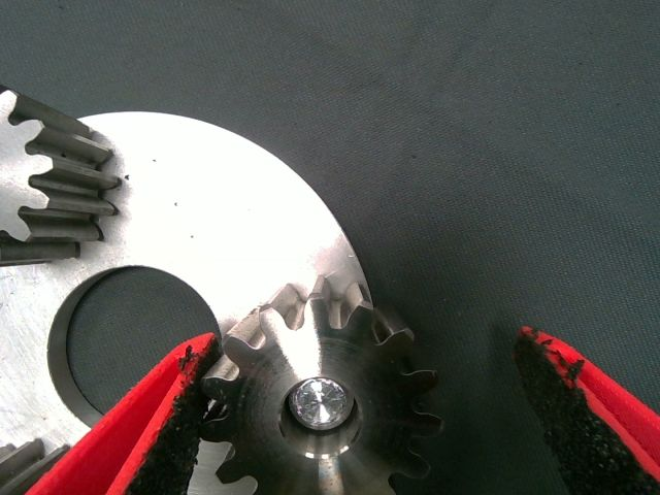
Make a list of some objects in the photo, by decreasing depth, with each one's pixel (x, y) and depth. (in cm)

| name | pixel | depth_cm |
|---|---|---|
| round metal plate | [202, 204] | 11.3 |
| metal gear | [53, 180] | 9.2 |
| metal gear | [287, 341] | 8.1 |

